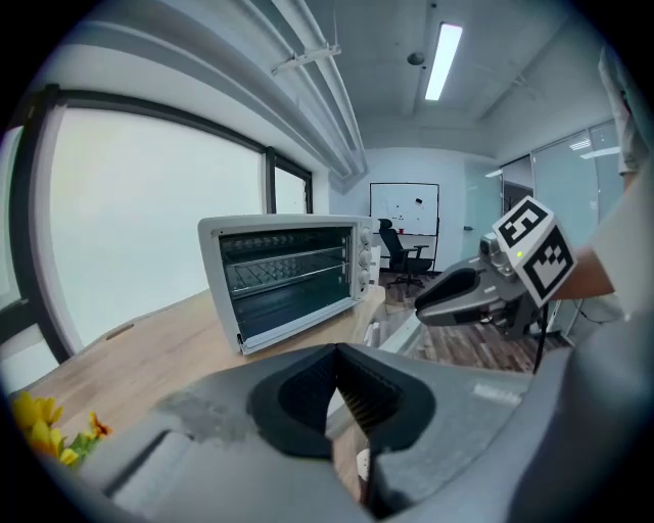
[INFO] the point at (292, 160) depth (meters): 1.67
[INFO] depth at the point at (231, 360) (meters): 0.25
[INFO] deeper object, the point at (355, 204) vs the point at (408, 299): point at (355, 204)
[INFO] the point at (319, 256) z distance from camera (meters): 0.41
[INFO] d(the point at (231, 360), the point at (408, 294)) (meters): 2.30
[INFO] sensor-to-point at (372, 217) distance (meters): 2.61
